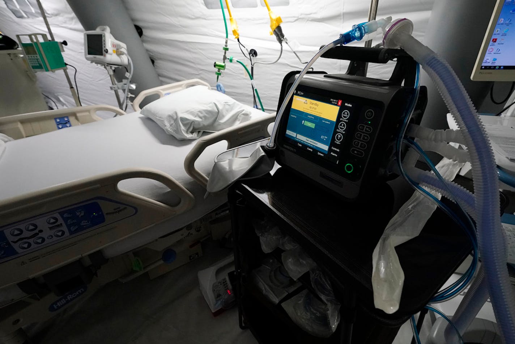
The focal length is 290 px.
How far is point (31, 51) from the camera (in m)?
1.734
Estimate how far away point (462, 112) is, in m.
0.460
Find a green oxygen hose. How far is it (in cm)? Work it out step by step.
Position in the image: (251, 81)
Edges: (231, 57), (264, 111)
Span in pixels = √((264 - 231)² + (111 - 57)²) = 63 px
Physical span ≈ 35.0 cm
Distance from the camera = focal length · physical span / span in pixels = 290 · 35.0 / 63 = 161.1 cm
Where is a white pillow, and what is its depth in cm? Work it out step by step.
Position in the image: (196, 112)
Edges: (141, 114), (256, 110)
Span in pixels = √((256 - 141)² + (114 - 110)²) = 115 px
Physical span ≈ 54.7 cm
Distance from the camera = focal length · physical span / span in pixels = 290 · 54.7 / 115 = 137.9 cm
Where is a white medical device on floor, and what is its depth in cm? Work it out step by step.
Position in the image: (218, 284)
Edges: (216, 311), (220, 260)
Span in pixels = √((220 - 216)² + (311 - 260)²) = 51 px
Physical span ≈ 21.1 cm
Distance from the camera = focal length · physical span / span in pixels = 290 · 21.1 / 51 = 120.0 cm
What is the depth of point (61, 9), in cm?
223.1
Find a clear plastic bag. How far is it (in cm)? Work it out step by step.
Position in the image: (401, 235)
Edges: (375, 305), (444, 158)
Span in pixels = √((444 - 375)² + (305 - 158)²) = 162 px
Physical span ≈ 30.4 cm
Distance from the camera = focal length · physical span / span in pixels = 290 · 30.4 / 162 = 54.4 cm
